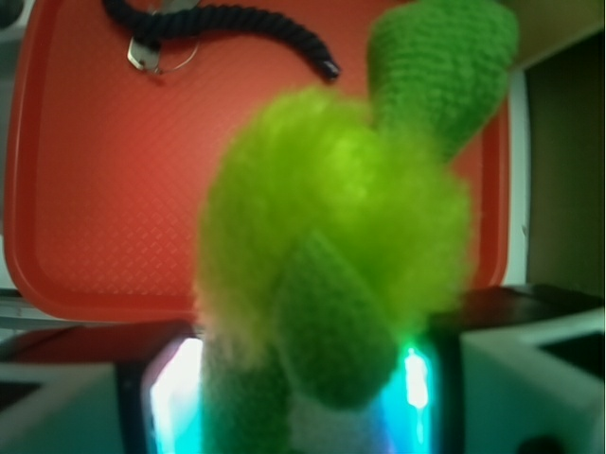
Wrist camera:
Compute the depth of pixel column 240, row 108 in camera coordinates. -> 24.4 cm
Taking depth into account, what's the distance between pixel column 240, row 108 and pixel column 182, row 137? -> 5.1 cm
Let me know the depth of pixel column 241, row 78. -> 24.5 cm
